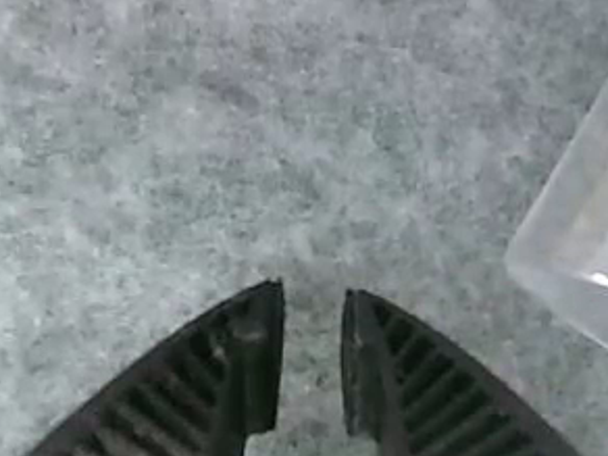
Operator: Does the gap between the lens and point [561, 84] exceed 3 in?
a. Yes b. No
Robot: a
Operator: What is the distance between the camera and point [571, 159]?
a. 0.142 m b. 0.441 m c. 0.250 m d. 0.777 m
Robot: a
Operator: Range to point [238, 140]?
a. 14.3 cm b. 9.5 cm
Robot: a
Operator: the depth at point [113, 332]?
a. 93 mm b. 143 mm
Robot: b
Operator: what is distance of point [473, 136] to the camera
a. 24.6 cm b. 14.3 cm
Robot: b
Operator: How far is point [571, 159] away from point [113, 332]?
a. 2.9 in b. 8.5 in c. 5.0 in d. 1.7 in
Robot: a
